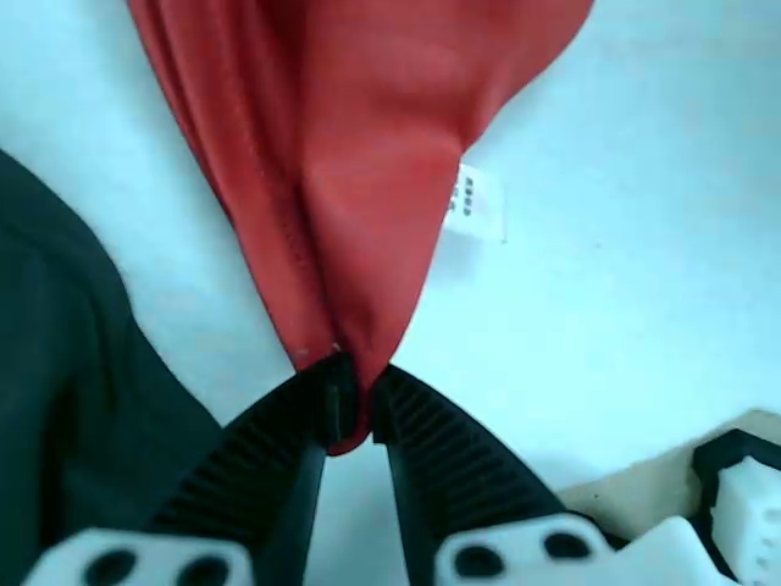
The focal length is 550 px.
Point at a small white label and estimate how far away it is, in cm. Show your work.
Pixel: (470, 202)
Edges: (472, 237), (487, 177)
Size in pixels = sqrt((487 - 472)^2 + (237 - 177)^2) = 62 px
Physical size ≈ 1.4 cm
Depth = focal length * physical size / size in pixels = 550 * 1.4 / 62 = 12.4 cm
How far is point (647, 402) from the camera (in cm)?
15.2
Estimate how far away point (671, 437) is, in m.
0.16
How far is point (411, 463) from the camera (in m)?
0.10
